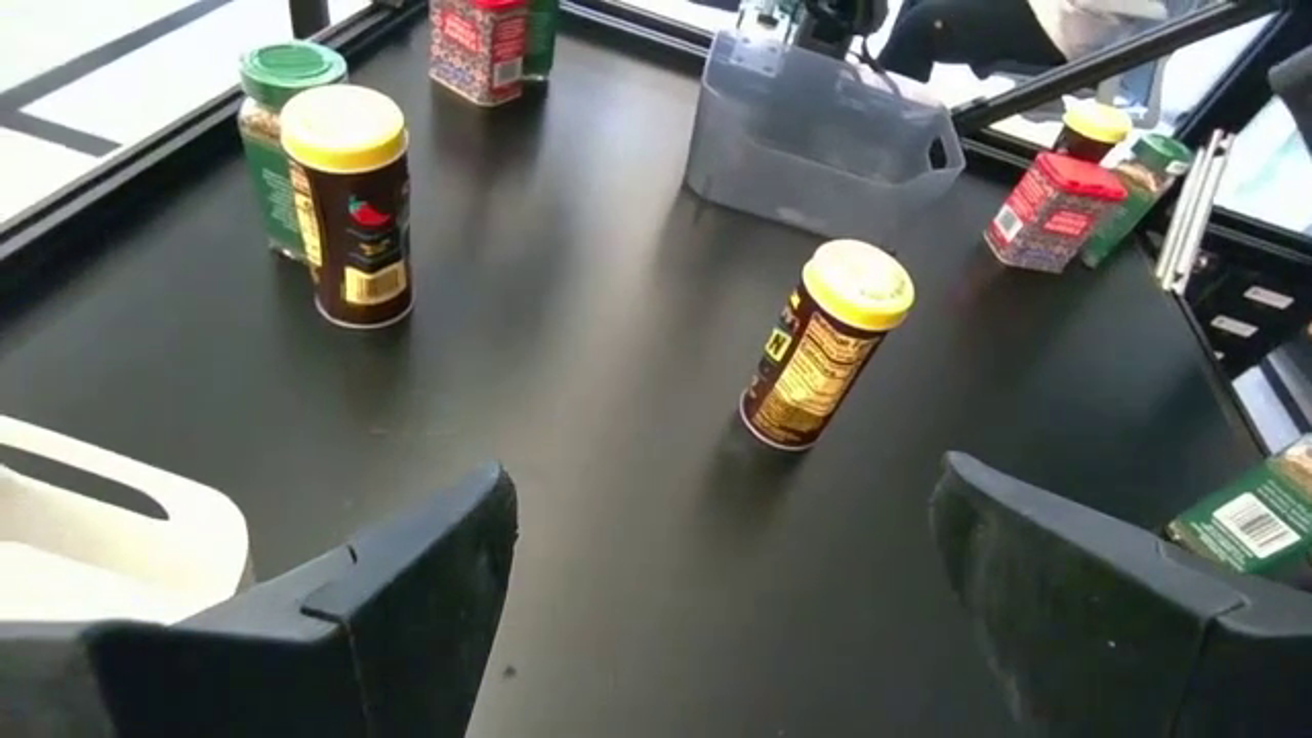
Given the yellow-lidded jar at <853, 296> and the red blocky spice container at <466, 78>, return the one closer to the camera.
the yellow-lidded jar
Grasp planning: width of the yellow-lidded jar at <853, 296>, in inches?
2in
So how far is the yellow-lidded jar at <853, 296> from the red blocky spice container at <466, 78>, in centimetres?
46cm
